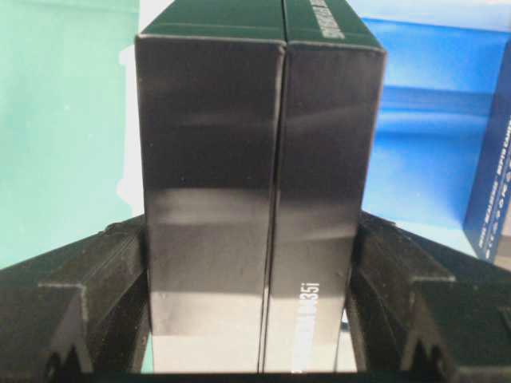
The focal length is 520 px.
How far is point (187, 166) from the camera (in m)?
0.105
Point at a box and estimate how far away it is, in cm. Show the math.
Pixel: (255, 199)
Opposite edges: (144, 186), (363, 186)
Span in the image = 363 - 144 = 219 px
Actual span ~ 4.6 cm
Distance = focal length * actual span / span in the image = 520 * 4.6 / 219 = 10.9 cm
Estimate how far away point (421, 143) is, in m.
0.393
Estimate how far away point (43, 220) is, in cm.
51.5
